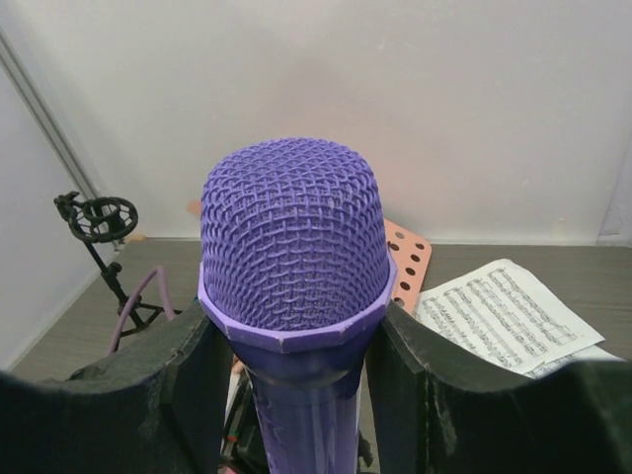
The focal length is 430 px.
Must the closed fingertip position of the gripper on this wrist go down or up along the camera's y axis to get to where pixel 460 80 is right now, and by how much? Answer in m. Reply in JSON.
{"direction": "up", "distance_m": 0.270}

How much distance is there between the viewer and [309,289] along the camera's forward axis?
0.095 meters

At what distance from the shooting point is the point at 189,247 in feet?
3.365

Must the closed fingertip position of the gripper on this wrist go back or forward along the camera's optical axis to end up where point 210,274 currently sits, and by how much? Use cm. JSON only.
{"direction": "back", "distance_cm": 4.6}

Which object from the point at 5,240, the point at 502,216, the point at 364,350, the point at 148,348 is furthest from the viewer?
the point at 5,240

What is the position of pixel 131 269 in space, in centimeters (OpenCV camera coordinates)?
(-43.8, 7.6, 100.4)

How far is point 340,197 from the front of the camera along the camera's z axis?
0.310 ft

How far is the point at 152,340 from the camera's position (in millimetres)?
93

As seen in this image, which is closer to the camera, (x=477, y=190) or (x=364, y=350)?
(x=364, y=350)

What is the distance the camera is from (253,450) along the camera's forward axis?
13.36 inches

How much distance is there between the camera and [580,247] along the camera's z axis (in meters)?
0.764

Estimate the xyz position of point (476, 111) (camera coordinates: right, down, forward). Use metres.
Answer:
(0.264, -0.207, 0.708)

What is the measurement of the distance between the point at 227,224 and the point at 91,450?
0.172ft

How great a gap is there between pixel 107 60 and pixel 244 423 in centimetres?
78.3

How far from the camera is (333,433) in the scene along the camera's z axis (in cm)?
13.0

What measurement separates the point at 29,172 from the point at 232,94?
20.00 inches

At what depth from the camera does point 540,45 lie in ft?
2.053

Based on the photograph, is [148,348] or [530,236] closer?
[148,348]

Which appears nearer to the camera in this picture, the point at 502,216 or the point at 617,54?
the point at 617,54

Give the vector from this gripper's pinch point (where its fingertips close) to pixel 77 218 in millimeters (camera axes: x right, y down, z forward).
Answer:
(-345, -47, 469)

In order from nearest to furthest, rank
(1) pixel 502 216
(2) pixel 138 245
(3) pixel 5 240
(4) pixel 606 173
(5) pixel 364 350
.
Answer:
(5) pixel 364 350 < (4) pixel 606 173 < (1) pixel 502 216 < (3) pixel 5 240 < (2) pixel 138 245

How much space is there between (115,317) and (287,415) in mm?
864

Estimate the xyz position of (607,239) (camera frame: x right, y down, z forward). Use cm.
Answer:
(52.5, 0.4, 77.1)

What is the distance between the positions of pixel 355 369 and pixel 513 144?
28.04 inches

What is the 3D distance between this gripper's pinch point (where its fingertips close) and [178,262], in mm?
898

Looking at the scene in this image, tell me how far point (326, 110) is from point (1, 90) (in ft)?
2.247

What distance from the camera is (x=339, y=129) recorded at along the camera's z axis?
31.36 inches
